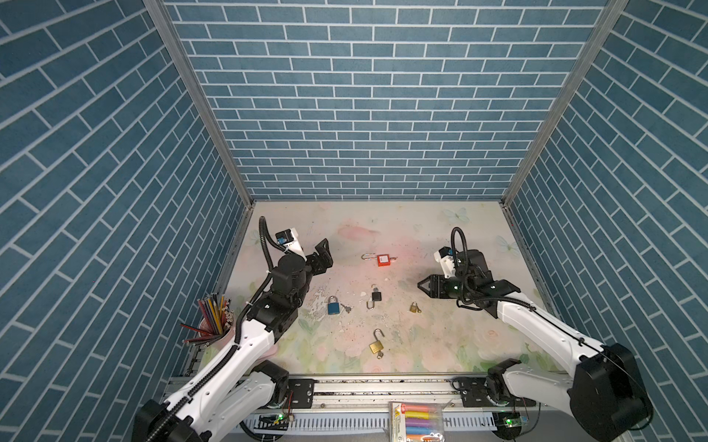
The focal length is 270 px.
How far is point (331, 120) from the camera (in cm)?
97.6
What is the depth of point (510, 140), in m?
1.040
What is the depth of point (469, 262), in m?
0.664
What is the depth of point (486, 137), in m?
1.032
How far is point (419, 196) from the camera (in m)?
1.265
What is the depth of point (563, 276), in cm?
92.5
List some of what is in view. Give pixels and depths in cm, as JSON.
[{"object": "large brass padlock", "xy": [376, 347], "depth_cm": 84.0}, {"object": "black padlock with key", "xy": [376, 295], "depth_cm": 94.3}, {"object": "red padlock with key", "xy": [383, 260], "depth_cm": 101.4}]
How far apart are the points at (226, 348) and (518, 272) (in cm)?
97.4
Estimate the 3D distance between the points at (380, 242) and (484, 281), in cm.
49.3
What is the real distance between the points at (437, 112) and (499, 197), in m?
0.571
